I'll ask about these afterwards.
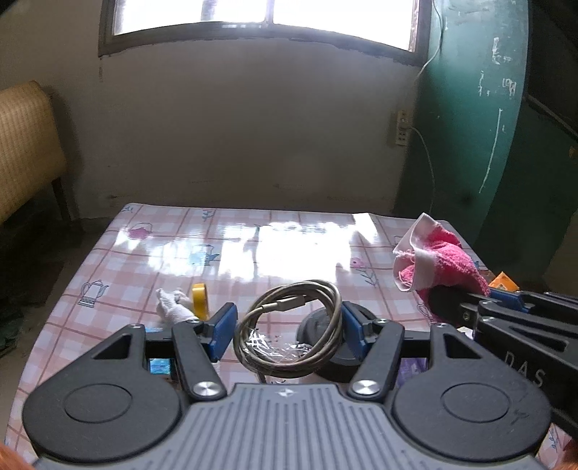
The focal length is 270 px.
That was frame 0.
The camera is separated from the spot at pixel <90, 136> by 89.4 cm.
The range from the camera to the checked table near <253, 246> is 51.8 cm.
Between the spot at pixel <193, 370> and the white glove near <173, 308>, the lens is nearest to the spot at pixel <193, 370>.
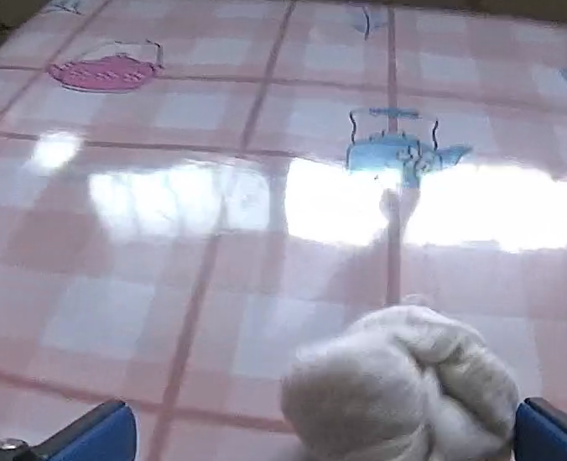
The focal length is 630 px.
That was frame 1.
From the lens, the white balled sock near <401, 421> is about 12.4 cm away.
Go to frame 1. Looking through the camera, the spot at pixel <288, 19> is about 37.8 cm away.
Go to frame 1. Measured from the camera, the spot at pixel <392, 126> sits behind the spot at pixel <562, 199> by 3.8 cm.
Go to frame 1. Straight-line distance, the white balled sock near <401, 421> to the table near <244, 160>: 16.2 cm.
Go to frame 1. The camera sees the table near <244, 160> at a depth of 26.5 cm.
